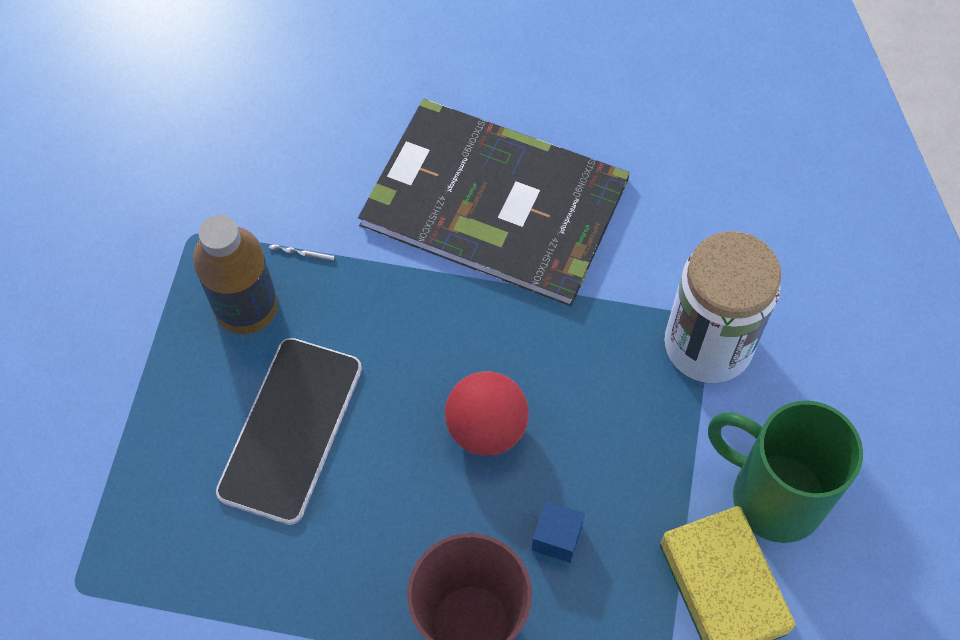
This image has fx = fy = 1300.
Question: Report the depth value at the cube at (x=557, y=531). (Unit: metres) Answer in a sentence.
Answer: The scene depth at the cube at (x=557, y=531) is 0.991 meters.

Question: How far is the point at (x=41, y=559) to the cube at (x=557, y=531), in metres? Answer in a sentence.
Answer: The cube at (x=557, y=531) lies at a distance from the point at (x=41, y=559) of about 0.403 meters.

Question: From the camera's point of view, is the mug at (x=799, y=459) more than 2 meters away? Yes or no?
Answer: No

Question: Find the real distance, not the image one, between the ball at (x=486, y=413) and the point at (x=193, y=593). (Unit: metres) Answer in a sentence.
Answer: distance from the ball at (x=486, y=413) to the point at (x=193, y=593) is roughly 0.266 meters

Question: Work out how far the mug at (x=799, y=459) is from the jar at (x=722, y=306). (Unit: metres) Answer in a sentence.
Answer: The distance separating the mug at (x=799, y=459) and the jar at (x=722, y=306) is roughly 0.164 meters.

